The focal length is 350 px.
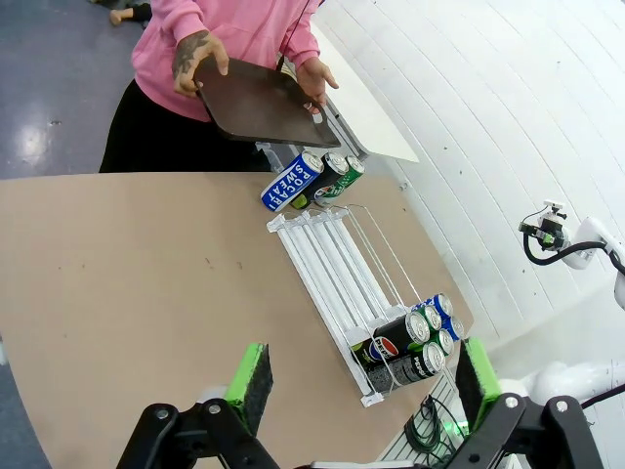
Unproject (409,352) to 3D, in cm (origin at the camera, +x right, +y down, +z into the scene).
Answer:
(16.0, 18.5, 54.5)

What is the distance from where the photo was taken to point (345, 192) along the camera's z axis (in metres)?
0.91

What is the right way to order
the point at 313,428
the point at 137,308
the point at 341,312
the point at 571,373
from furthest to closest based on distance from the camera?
the point at 571,373 → the point at 341,312 → the point at 313,428 → the point at 137,308

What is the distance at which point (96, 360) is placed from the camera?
13.18 inches

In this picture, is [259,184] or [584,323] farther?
[584,323]

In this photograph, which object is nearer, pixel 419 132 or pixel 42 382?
pixel 42 382

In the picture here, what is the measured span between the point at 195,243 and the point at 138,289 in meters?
0.13

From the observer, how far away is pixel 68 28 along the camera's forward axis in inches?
63.15

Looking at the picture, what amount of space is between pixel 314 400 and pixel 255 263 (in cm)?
24.2

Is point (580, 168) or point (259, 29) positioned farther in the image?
point (580, 168)

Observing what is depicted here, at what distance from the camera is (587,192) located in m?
1.45

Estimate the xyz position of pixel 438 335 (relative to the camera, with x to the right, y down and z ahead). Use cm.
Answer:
(22.5, 17.1, 58.5)

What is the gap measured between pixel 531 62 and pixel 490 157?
0.62m

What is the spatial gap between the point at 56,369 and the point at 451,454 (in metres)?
1.05

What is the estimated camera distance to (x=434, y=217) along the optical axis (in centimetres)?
205.4

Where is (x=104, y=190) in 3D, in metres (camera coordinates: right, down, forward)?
(-0.298, -0.070, 0.448)

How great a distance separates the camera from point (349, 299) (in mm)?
689

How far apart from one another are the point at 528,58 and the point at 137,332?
2.13 metres

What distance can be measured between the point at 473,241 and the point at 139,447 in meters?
2.10

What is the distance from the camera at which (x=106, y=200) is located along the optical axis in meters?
0.44

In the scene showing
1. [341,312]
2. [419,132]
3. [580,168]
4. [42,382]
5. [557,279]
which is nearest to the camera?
[42,382]

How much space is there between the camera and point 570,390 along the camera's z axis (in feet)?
2.27

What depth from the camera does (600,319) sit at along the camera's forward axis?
145.2 centimetres
